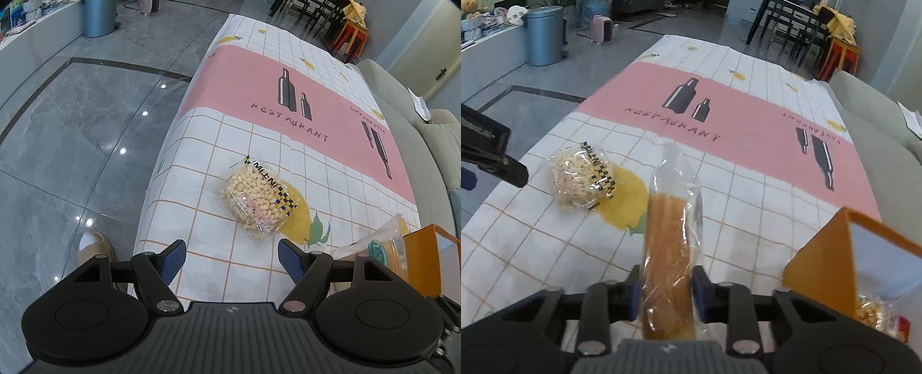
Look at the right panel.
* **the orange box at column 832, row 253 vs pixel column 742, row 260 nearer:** the orange box at column 832, row 253
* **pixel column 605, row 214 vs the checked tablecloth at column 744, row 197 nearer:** pixel column 605, row 214
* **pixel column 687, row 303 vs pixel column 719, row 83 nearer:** pixel column 687, row 303
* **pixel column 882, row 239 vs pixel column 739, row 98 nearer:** pixel column 882, row 239
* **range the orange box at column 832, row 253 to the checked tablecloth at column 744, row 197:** 16 cm
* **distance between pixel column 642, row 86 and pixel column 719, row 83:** 19 cm
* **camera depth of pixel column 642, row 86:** 50 cm
